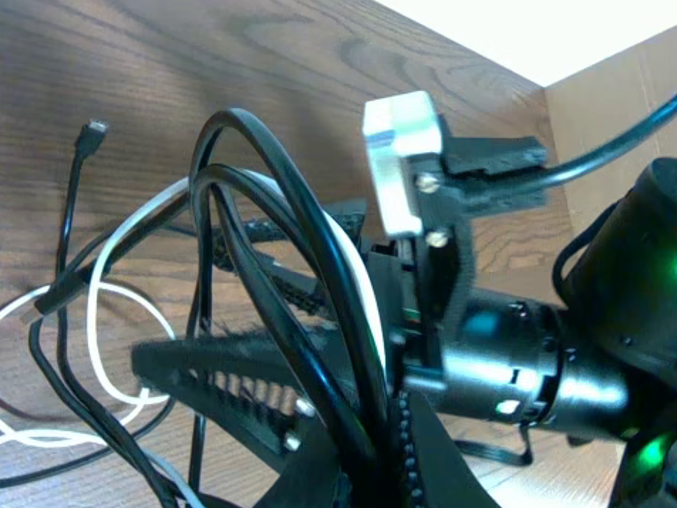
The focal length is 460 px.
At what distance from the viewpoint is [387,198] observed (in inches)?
5.58

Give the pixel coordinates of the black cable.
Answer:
[67, 232]

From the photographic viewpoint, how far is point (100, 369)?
29.4cm

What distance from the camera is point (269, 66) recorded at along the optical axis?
436 millimetres

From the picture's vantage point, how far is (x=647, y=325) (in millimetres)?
149

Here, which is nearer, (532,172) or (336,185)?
(532,172)

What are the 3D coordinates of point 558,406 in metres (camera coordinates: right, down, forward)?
(0.088, 0.061, 0.176)

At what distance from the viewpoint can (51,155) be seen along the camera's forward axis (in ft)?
1.006

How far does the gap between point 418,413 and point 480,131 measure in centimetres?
66.8

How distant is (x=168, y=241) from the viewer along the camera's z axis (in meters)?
0.345

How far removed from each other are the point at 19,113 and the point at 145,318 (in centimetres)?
14.8

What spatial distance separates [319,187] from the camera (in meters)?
0.449

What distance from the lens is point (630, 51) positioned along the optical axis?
0.763 metres

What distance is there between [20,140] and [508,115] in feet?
2.239

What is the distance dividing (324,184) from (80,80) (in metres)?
0.212

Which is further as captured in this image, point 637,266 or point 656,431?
point 656,431

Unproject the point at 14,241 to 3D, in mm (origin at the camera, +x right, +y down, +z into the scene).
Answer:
(-188, -8, 286)

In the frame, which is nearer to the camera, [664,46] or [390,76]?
[390,76]
